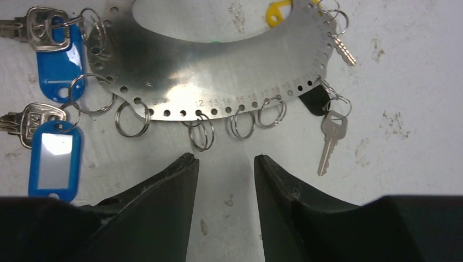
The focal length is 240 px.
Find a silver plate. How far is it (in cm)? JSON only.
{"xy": [188, 76], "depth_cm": 15.5}
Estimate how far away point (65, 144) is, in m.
0.131
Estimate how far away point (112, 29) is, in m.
0.141
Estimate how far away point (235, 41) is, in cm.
16.6
